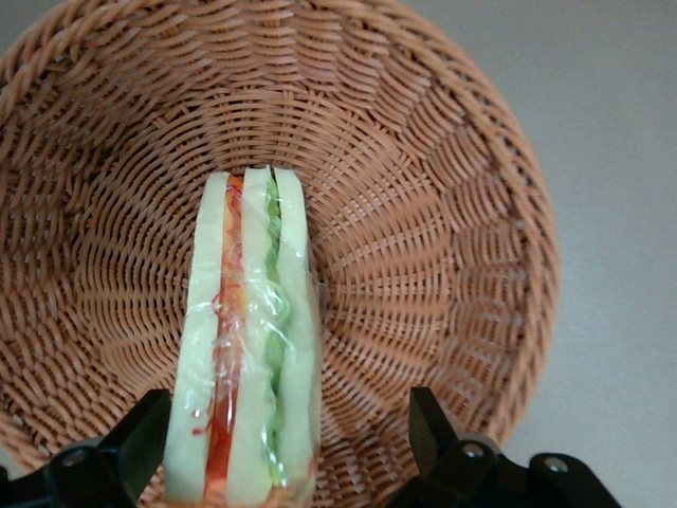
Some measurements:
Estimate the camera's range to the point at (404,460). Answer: 22.6 cm.
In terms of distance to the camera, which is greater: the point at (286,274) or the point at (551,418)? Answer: The point at (551,418).
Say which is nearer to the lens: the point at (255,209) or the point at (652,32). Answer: The point at (255,209).
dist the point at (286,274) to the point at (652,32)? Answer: 23.0 cm.
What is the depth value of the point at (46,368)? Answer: 22.5 cm.
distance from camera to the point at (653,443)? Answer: 25.8 cm.
